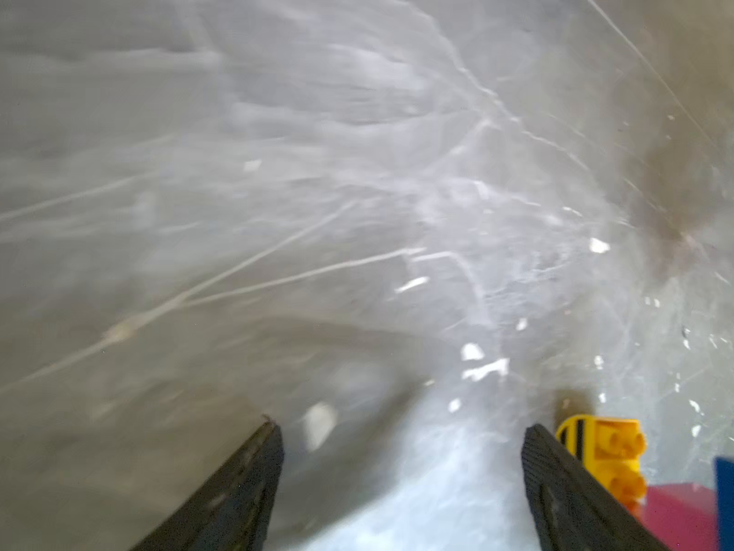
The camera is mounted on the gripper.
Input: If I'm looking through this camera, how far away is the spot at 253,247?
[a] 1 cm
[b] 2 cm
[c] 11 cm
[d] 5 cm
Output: c
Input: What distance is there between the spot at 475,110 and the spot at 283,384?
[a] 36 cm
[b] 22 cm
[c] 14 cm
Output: c
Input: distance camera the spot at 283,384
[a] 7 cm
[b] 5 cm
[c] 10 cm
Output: c
